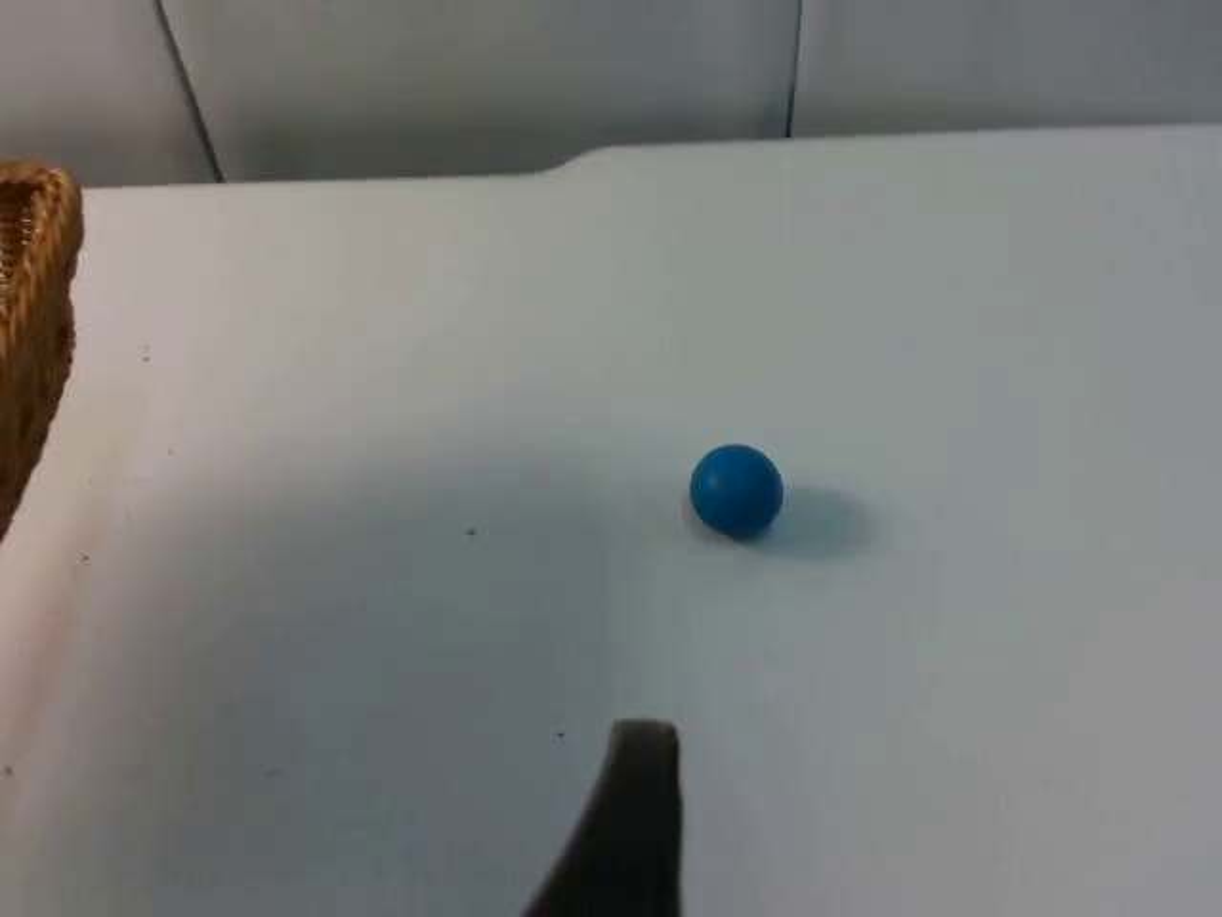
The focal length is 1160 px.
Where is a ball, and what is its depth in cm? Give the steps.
Location: (737, 490)
Edge pixels: (698, 465), (776, 517)
Size in the image = √((776 - 698)² + (517 - 465)²) = 94 px
Actual size ≈ 4.3 cm
Distance = focal length × actual size / size in the image = 1160 × 4.3 / 94 = 53.1 cm
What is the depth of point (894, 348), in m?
0.644
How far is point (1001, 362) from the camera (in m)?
0.631
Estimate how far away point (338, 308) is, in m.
0.692
